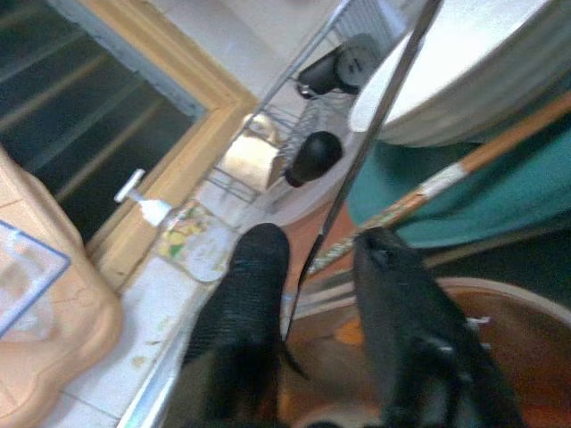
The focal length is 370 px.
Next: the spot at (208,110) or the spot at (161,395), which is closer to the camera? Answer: The spot at (161,395).
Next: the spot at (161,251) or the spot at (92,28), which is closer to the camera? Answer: The spot at (161,251).
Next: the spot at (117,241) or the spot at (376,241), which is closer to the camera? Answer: The spot at (376,241).
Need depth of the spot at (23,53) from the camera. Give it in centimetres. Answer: ~58.8 cm.
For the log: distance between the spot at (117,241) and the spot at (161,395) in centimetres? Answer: ~21.6 cm.
